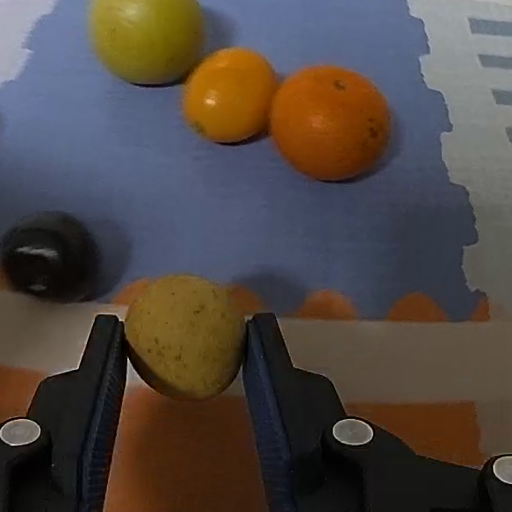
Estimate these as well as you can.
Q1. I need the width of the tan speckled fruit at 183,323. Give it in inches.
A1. 0.9 in.

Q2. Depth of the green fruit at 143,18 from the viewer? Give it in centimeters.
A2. 20.0 cm.

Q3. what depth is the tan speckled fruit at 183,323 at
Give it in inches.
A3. 4.1 in.

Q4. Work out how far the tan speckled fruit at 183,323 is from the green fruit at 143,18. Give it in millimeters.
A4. 133 mm.

